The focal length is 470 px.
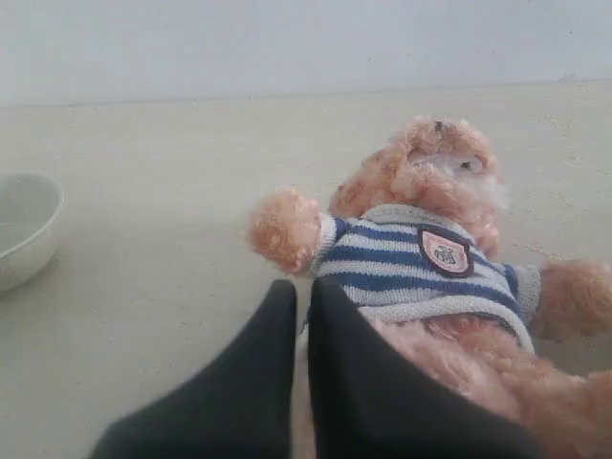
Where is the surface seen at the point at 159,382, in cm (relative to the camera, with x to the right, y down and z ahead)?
(-9.9, 12.0, 32.4)

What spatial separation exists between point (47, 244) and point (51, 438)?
0.17 metres

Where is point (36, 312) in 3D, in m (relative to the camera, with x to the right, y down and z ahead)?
(-0.216, 0.084, 0.383)

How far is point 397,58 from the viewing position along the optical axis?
0.71 metres

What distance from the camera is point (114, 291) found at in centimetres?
40.0

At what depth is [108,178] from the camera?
0.56 m

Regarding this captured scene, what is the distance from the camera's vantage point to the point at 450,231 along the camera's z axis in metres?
0.29

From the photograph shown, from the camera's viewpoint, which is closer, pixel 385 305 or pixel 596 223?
pixel 385 305

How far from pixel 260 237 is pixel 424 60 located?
0.55 metres

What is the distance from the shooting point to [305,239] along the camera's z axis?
26.1 centimetres

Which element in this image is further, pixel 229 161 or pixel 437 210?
pixel 229 161

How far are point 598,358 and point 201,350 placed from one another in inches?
10.86

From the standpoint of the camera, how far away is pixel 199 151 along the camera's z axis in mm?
603

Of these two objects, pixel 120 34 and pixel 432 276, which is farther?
pixel 120 34

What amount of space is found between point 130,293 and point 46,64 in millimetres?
505

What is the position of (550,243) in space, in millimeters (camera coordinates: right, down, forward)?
(219, 31, 423)

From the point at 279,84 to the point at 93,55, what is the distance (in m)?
0.28

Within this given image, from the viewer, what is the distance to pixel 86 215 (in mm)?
494

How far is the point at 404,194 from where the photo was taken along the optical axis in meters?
0.31

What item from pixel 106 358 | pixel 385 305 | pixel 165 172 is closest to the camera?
pixel 385 305

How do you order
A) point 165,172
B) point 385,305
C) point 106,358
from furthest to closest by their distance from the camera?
point 165,172 > point 106,358 > point 385,305

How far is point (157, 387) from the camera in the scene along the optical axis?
12.63 inches

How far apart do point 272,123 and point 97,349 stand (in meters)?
0.40
